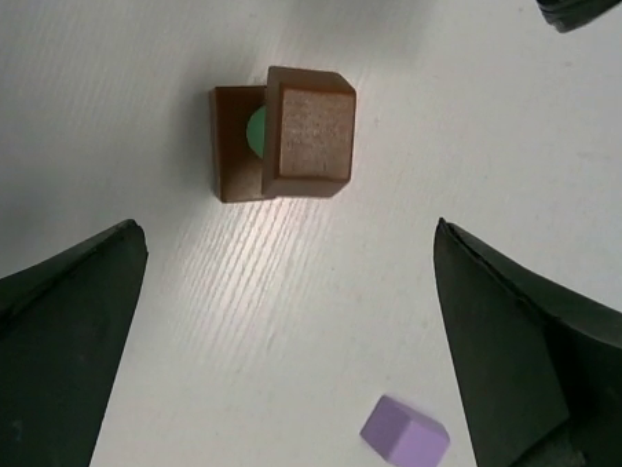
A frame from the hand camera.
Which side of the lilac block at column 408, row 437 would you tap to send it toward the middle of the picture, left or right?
right
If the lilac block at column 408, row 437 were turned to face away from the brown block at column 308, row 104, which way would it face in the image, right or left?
right
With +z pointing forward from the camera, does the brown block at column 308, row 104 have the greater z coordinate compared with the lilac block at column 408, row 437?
no
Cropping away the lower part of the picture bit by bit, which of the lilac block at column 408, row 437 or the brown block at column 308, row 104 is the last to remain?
the brown block
